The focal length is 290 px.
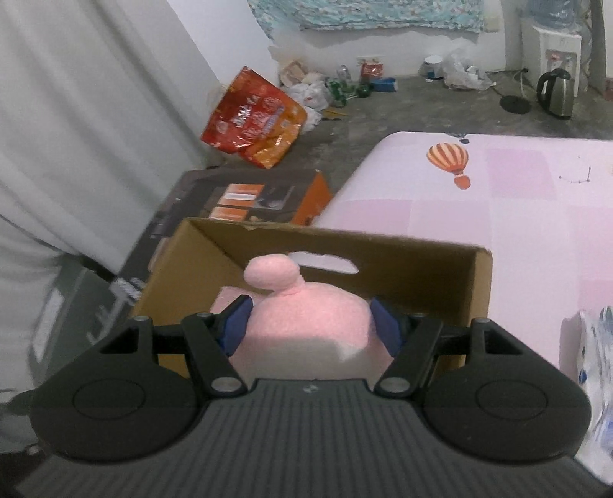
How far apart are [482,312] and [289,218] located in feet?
1.53

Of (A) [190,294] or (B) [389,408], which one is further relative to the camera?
(A) [190,294]

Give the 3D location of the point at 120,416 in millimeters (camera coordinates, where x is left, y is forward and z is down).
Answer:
(39, 39, 37)

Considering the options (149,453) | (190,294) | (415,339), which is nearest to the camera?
(149,453)

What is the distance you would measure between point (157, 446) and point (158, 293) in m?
0.30

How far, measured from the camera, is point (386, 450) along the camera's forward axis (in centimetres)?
3.9

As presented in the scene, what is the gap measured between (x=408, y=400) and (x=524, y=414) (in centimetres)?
2.8

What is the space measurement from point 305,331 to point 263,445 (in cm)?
6.9

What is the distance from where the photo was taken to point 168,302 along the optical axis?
0.30 meters

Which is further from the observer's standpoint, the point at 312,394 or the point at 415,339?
the point at 415,339

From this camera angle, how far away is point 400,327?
9.4cm

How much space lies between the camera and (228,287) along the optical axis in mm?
368

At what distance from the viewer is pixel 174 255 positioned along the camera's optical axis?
309 millimetres

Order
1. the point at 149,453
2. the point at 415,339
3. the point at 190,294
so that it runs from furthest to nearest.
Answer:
the point at 190,294, the point at 415,339, the point at 149,453

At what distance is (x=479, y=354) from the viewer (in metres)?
0.06

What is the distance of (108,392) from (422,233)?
34.6 centimetres

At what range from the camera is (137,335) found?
0.07 meters

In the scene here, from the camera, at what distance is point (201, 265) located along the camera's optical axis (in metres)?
0.34

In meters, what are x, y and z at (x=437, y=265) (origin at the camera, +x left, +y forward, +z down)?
(-0.090, 0.193, 0.020)

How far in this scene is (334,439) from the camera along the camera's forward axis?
42 mm

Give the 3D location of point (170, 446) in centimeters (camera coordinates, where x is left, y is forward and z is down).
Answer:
(2.6, 3.6, 3.8)

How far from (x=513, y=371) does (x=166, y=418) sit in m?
0.08
